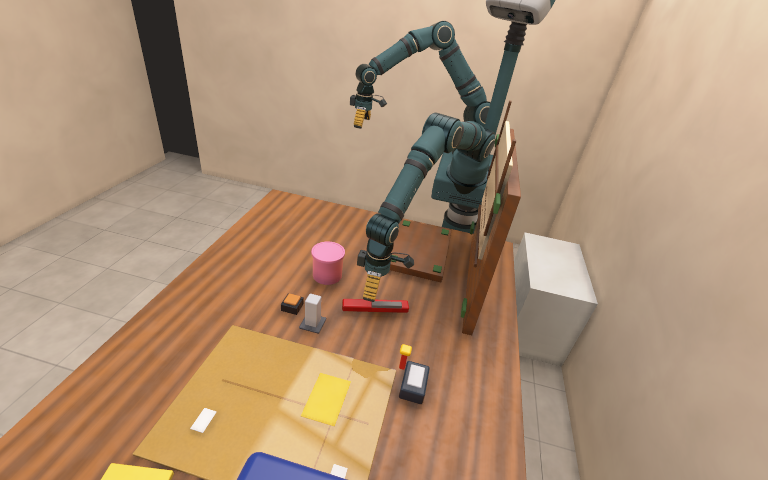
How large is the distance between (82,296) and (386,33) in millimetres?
2251

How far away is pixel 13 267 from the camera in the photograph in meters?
2.17

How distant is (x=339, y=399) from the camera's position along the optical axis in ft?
3.00

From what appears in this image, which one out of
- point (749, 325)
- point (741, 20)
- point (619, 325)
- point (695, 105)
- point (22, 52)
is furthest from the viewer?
point (22, 52)

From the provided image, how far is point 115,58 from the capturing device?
2.74 metres

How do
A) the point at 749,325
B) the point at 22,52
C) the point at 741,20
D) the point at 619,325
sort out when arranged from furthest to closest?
the point at 22,52
the point at 619,325
the point at 741,20
the point at 749,325

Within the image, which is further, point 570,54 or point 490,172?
point 570,54

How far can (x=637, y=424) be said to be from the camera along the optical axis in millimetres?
1279

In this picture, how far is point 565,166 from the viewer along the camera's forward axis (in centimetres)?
256.1

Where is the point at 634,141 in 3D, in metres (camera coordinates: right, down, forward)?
(1.141, -0.449, 1.787)

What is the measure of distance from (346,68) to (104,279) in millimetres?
1905

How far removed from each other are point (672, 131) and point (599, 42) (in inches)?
37.98

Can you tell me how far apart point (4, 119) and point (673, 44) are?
3343 millimetres

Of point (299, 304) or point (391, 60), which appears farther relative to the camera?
point (391, 60)

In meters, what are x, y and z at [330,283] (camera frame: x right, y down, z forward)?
(-0.170, 0.138, 1.245)

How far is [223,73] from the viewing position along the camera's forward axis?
2777 millimetres

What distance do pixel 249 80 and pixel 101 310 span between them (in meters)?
1.74

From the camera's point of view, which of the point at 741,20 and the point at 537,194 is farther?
the point at 537,194

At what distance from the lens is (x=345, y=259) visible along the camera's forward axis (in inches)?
53.70

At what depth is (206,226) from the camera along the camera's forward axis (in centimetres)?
268.6

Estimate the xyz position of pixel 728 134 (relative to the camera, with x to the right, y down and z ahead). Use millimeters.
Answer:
(1024, -314, 1167)

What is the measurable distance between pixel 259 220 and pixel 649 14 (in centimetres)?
212.7

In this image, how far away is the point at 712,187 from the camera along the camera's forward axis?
46.57 inches
